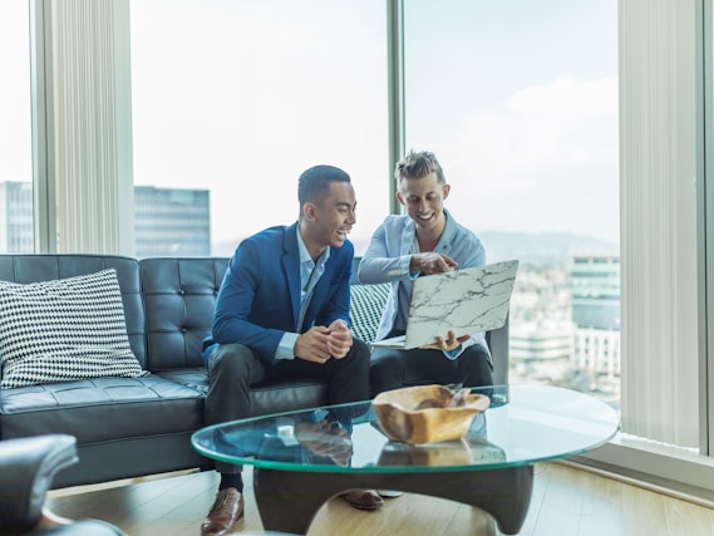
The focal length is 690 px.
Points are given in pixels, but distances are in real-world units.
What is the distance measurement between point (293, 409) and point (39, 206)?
157cm

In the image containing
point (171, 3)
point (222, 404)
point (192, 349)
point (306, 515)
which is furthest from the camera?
point (171, 3)

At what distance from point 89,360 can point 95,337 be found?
9 centimetres

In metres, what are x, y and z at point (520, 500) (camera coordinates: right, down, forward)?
(0.36, 0.52, 1.54)

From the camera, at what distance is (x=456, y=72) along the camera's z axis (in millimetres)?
3457

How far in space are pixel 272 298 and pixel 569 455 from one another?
3.95 ft

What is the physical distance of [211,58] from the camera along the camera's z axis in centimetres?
341

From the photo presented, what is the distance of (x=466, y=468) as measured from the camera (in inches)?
51.9

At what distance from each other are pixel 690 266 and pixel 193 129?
2273mm

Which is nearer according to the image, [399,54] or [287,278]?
[287,278]

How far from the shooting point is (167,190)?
130 inches

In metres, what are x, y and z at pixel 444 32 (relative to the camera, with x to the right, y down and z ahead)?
(0.45, -1.20, 3.52)

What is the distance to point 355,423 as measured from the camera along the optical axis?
171 centimetres

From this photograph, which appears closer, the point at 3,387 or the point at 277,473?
the point at 277,473

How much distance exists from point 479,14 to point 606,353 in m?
1.71

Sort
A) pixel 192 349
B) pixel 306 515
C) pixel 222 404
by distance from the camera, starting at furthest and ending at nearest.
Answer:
1. pixel 192 349
2. pixel 222 404
3. pixel 306 515

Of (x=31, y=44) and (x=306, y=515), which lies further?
(x=31, y=44)

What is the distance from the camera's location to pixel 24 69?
303 cm

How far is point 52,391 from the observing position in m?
2.06

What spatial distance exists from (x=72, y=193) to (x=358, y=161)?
152cm

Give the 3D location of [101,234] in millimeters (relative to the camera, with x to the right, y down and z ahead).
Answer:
(-1125, -149, 3034)

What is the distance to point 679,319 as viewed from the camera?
2404mm

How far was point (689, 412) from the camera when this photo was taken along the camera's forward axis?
239cm
